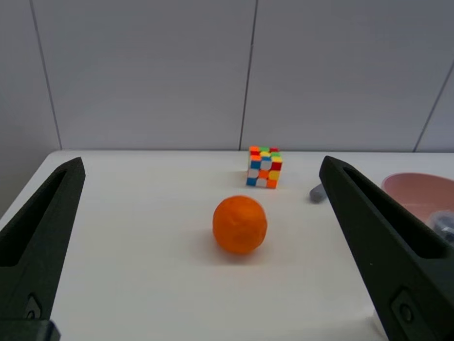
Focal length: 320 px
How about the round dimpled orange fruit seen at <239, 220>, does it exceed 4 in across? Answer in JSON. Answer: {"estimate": false}
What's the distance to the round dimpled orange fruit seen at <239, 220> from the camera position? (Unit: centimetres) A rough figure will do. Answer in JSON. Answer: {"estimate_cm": 40}
